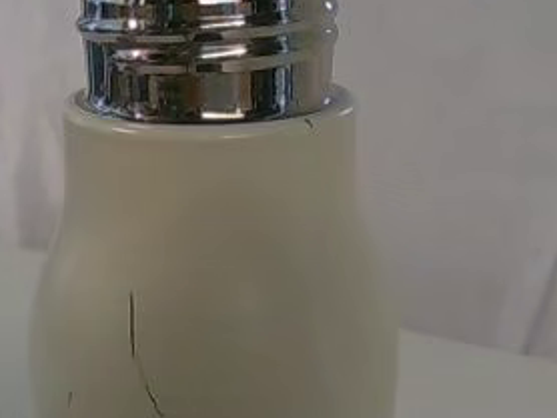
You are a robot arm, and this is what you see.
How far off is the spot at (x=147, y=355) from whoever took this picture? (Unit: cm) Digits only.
12

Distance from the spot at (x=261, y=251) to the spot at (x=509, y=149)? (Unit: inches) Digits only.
16

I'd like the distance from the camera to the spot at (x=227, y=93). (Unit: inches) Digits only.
5

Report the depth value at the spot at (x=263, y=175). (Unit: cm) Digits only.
12

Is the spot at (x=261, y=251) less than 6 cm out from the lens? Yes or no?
No.

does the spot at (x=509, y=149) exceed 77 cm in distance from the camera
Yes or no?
No.

